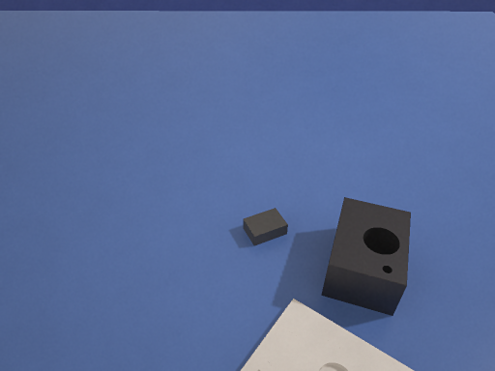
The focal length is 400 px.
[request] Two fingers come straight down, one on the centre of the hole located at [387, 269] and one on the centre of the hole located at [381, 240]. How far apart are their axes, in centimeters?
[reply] 3.4
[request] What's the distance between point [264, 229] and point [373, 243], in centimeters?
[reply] 11.7
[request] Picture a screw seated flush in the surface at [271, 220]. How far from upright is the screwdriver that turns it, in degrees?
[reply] 0
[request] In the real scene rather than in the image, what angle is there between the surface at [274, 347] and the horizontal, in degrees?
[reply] 0
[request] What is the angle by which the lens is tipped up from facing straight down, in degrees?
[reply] 48
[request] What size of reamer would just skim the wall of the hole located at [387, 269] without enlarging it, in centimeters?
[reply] 0.9
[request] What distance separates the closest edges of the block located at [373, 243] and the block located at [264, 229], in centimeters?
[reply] 5.3
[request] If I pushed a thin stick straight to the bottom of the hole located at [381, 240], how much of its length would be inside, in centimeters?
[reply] 3.3
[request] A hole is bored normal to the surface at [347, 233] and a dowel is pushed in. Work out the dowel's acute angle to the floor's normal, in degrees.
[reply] 0
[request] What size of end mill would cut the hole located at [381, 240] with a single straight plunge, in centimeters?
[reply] 3.5
